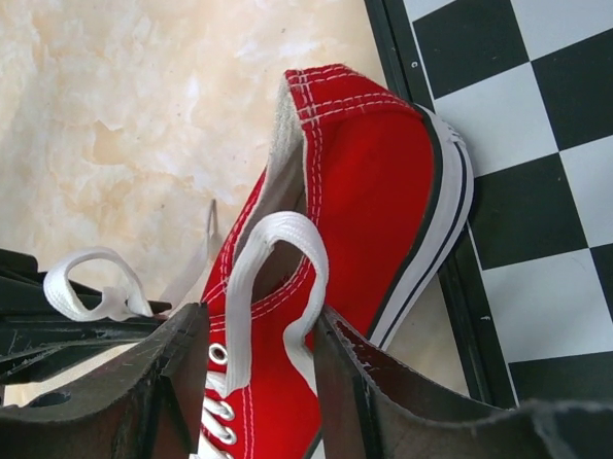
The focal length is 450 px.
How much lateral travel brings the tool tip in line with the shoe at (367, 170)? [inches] right 1.4 inches
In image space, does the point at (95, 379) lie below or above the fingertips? below
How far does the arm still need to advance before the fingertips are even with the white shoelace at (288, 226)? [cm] ~0.8 centimetres
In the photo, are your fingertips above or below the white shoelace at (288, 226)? below
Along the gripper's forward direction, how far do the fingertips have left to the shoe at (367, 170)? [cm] ~3.0 centimetres
